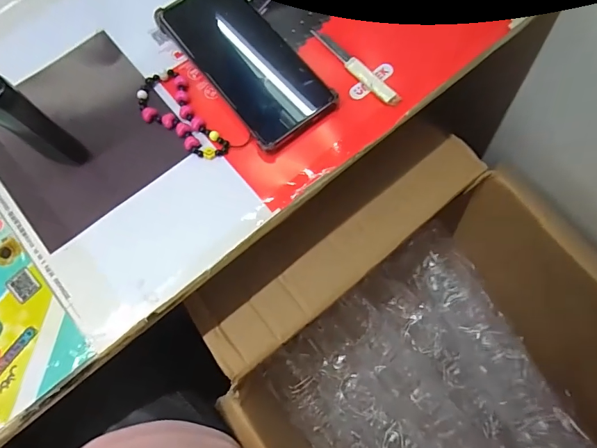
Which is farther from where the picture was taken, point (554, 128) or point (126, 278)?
point (554, 128)

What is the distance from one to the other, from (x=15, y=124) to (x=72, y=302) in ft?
0.42

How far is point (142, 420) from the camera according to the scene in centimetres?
41.3

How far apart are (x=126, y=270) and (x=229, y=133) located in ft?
0.44

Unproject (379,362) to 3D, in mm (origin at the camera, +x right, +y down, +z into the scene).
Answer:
(127, 216, 625)

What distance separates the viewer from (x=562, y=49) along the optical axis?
1.593 feet

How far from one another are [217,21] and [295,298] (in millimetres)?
271

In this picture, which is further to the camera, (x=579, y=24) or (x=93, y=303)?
(x=579, y=24)

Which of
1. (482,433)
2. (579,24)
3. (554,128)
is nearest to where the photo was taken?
(579,24)

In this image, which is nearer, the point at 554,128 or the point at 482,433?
the point at 554,128

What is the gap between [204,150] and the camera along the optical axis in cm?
32.4

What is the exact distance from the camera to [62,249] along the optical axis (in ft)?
0.99

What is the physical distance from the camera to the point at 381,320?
2.132 ft

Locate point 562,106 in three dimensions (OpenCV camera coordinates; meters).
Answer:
(0.336, -0.149, 0.506)

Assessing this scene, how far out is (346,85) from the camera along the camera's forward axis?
346mm

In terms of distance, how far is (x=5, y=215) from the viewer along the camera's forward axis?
1.003 feet

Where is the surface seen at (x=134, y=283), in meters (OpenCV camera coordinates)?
(-0.122, 0.044, 0.297)

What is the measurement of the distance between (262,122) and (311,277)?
16.3cm

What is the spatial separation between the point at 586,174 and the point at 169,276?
1.770 feet

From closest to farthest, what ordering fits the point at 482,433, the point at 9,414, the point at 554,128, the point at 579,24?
the point at 9,414
the point at 579,24
the point at 554,128
the point at 482,433

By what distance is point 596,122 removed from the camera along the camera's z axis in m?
0.48

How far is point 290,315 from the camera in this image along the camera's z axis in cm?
40.0

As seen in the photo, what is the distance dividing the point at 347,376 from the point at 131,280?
0.42 metres
